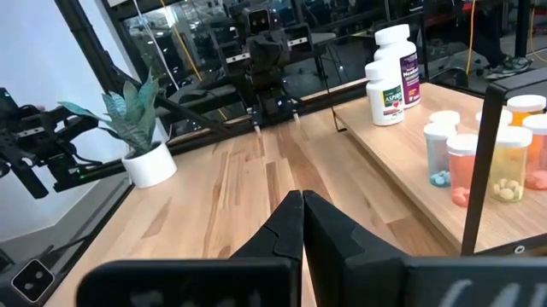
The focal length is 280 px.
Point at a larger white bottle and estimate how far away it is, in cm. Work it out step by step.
Pixel: (397, 49)
Edges: (386, 28), (412, 105)
Size in pixels = √((412 − 386)² + (105 − 28)²) = 81 px
Actual size ≈ 13.3 cm
Distance = focal length × actual size / size in pixels = 280 × 13.3 / 81 = 46.0 cm
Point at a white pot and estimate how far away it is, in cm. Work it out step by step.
Pixel: (150, 167)
Edges: (129, 175), (171, 158)
Size in pixels = √((171 − 129)² + (175 − 158)²) = 45 px
Actual size ≈ 9.4 cm
Distance = focal length × actual size / size in pixels = 280 × 9.4 / 45 = 58.5 cm
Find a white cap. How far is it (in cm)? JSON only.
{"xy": [462, 141], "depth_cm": 22.6}
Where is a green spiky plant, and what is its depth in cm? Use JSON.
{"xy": [130, 109], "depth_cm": 55.9}
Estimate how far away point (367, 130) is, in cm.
44.0
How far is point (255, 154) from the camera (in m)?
0.598
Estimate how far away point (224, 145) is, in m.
0.709
